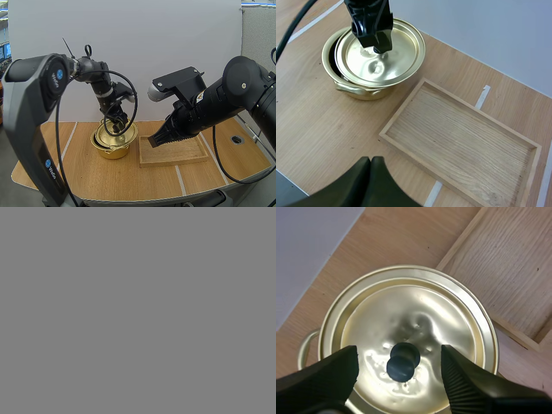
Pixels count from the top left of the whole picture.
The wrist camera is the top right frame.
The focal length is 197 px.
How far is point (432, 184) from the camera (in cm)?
33.6
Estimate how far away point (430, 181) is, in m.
0.34
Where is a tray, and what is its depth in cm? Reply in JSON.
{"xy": [468, 139], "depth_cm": 37.3}
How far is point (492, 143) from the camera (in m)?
0.37
